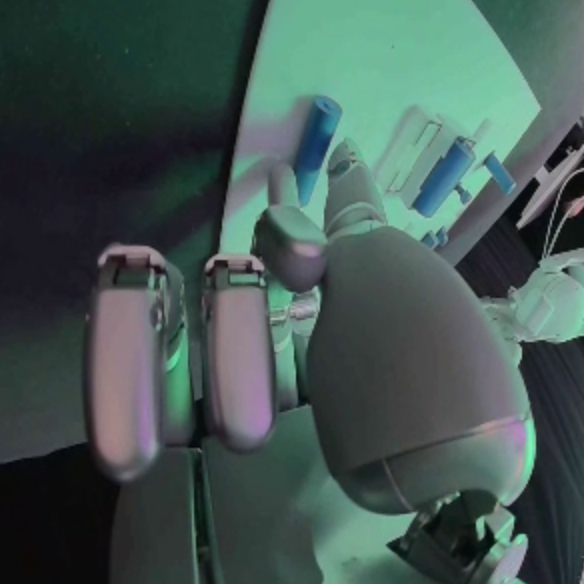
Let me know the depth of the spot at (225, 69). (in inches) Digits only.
3.5
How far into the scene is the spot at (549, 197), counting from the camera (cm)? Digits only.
105.6
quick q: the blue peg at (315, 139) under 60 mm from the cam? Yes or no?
No.
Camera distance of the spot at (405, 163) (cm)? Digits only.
16.5
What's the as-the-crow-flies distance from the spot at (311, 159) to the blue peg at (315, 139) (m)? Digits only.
0.009
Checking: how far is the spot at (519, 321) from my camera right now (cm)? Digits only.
30.1
